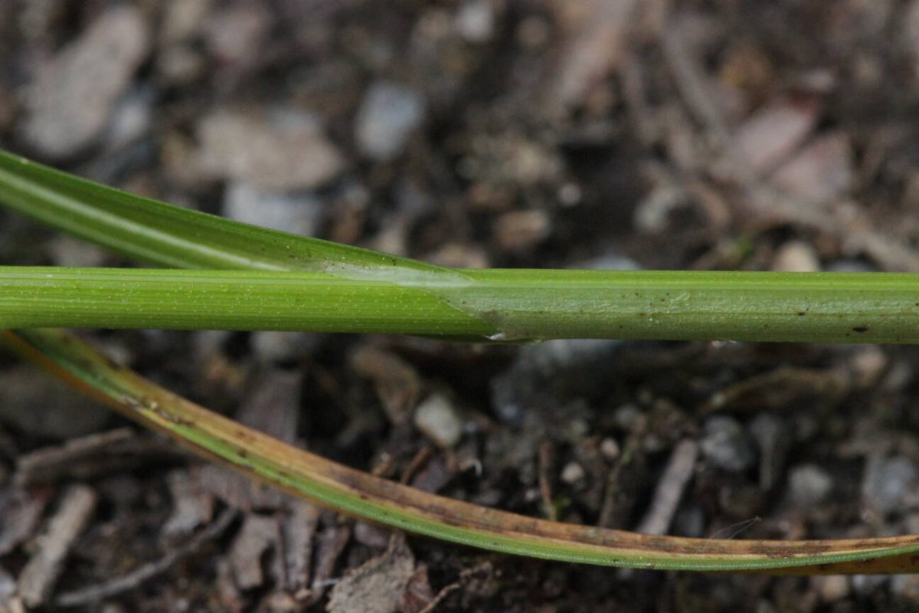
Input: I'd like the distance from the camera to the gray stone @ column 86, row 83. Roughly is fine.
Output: 8 centimetres
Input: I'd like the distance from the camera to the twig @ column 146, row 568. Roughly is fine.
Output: 7 centimetres
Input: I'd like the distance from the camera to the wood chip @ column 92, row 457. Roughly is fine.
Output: 7 centimetres
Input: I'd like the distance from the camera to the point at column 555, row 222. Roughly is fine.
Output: 8 centimetres
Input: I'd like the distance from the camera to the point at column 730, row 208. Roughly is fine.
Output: 8 centimetres
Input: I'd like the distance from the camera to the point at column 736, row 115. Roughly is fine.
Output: 8 centimetres
